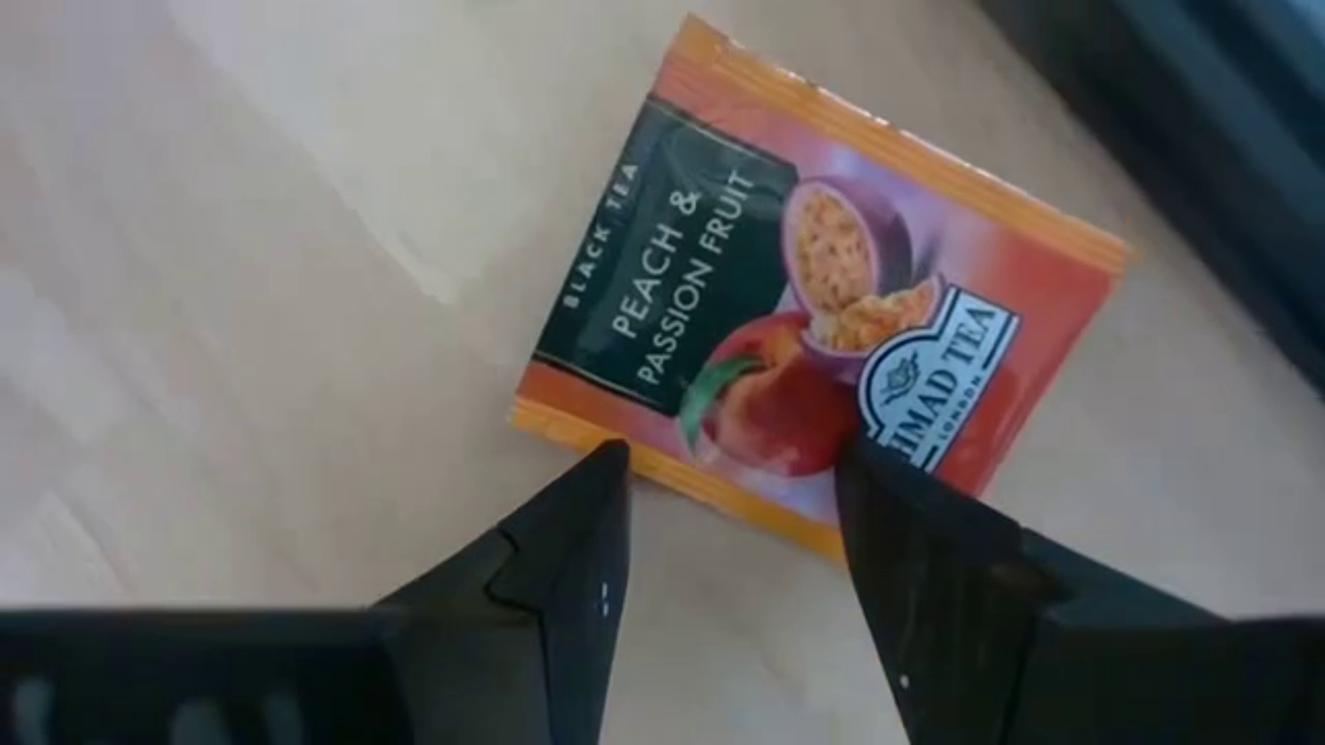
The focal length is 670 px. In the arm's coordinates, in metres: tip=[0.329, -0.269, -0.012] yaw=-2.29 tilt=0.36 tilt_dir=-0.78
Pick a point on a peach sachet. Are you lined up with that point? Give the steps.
Peach sachet: pixel (816, 311)
Going straight down, the gripper lands at: (729, 483)
Error right in the image ≈ 0.010 m
Error up in the image ≈ 0.027 m
Image right, in the arm's axes = (cos(yaw), sin(yaw)) = (cos(-2.29), sin(-2.29)) = (-0.659, -0.752)
Image up, in the arm's axes = (-sin(yaw), cos(yaw)) = (0.752, -0.659)
Move = error right × image right + error up × image up = 0.010 × (-0.659, -0.752) + 0.027 × (0.752, -0.659) = (0.014, -0.025) m
Goal = tip + move = (0.329, -0.269) + (0.014, -0.025) = (0.343, -0.294) m
Distance to move = √(0.014² + (-0.025)²) = 0.029 m
Lined up (within 0.02 m)? 0.029 ≥ 0.02, so no
